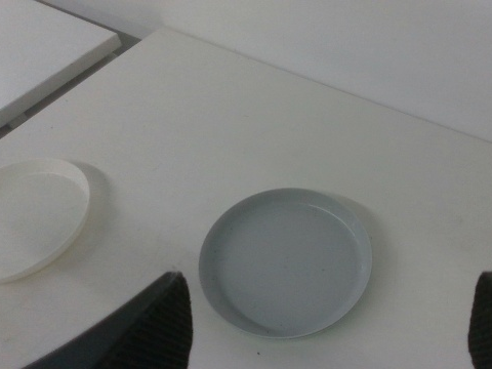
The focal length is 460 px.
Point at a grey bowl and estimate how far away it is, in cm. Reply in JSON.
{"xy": [287, 260], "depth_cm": 51.5}
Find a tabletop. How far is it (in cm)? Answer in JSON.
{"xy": [470, 236], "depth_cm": 53.1}
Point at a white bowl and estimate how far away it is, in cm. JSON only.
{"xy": [25, 217], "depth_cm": 58.1}
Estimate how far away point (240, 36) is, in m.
0.762
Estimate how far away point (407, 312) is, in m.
0.477
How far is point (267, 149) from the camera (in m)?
0.629
